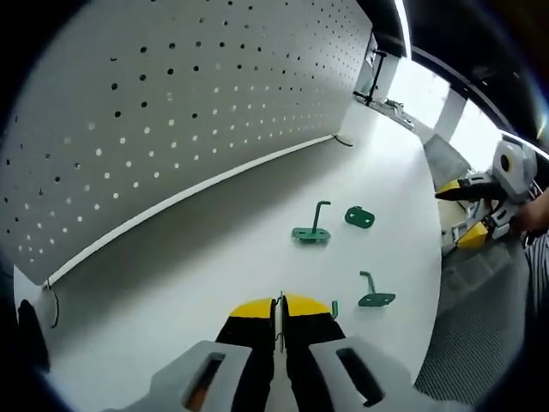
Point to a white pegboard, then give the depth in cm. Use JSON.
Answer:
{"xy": [189, 93], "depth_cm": 13.2}

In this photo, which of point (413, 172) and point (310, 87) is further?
point (413, 172)

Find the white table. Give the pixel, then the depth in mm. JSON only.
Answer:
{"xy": [215, 282], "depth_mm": 152}

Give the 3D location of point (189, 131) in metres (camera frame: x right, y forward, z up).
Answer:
(-0.092, 0.162, 0.084)

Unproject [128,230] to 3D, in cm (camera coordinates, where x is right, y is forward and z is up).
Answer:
(-17.5, 16.1, -2.2)

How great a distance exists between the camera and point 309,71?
8.88 inches

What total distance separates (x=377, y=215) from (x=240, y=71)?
0.917 feet

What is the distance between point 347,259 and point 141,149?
249 mm

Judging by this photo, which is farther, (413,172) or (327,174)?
(413,172)

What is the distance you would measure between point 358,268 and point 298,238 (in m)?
0.080

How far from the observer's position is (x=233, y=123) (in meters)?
0.201

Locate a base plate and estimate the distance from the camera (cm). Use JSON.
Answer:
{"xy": [310, 229], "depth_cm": 20.9}

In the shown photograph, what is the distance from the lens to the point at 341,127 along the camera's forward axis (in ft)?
1.839

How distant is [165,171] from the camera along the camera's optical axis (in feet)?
0.552

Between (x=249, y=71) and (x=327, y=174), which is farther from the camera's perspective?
(x=327, y=174)

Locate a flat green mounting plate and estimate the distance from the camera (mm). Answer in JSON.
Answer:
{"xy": [359, 218], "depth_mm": 230}

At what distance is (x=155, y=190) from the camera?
0.172m

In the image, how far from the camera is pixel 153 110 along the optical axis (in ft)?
0.379

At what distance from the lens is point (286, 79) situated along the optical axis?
207 mm

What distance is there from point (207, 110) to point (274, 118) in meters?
0.119

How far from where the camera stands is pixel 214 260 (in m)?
0.167
